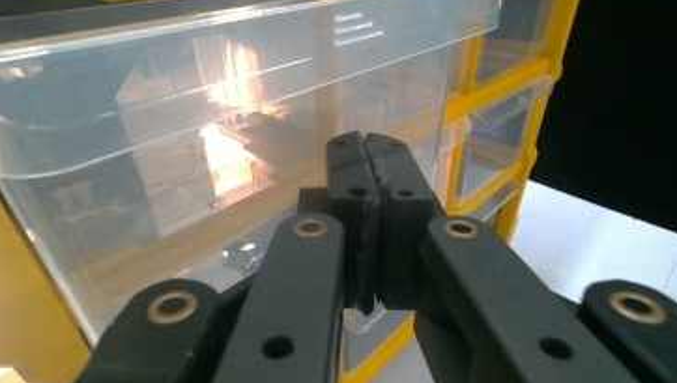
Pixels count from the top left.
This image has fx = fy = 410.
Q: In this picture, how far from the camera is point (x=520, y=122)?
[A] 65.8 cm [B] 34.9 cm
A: B
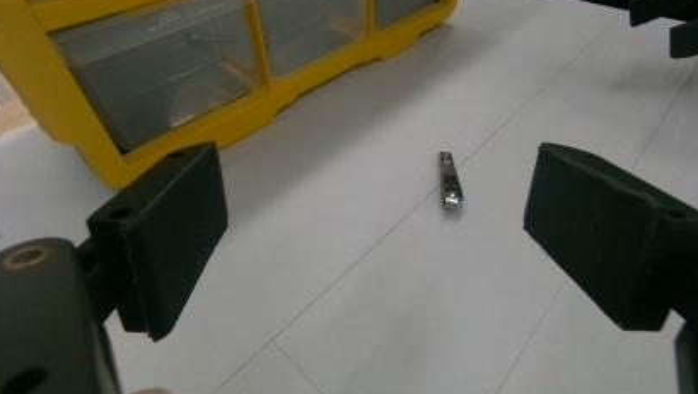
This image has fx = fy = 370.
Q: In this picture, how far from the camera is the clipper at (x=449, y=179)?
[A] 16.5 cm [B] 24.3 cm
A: B
